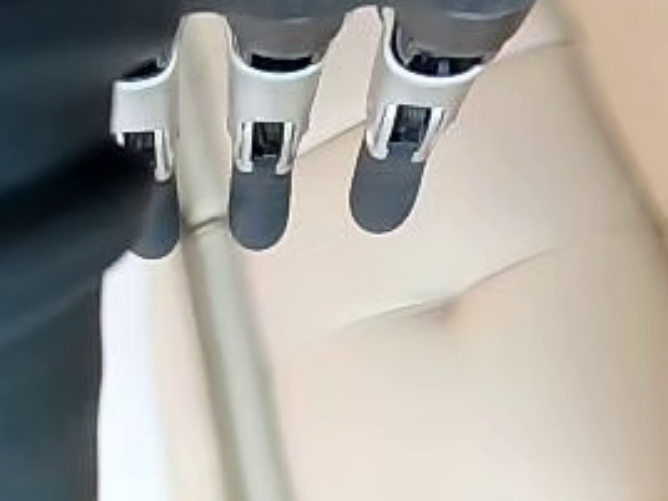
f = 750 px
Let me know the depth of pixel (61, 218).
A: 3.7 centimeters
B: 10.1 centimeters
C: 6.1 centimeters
C: 6.1 centimeters

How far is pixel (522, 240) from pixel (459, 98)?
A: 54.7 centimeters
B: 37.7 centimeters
A: 54.7 centimeters

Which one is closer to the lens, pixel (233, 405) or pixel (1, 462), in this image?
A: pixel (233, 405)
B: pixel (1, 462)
B: pixel (1, 462)

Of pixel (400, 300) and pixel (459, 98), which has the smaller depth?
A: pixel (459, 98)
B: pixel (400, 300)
A: pixel (459, 98)

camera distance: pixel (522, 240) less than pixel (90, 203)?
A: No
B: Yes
A: No

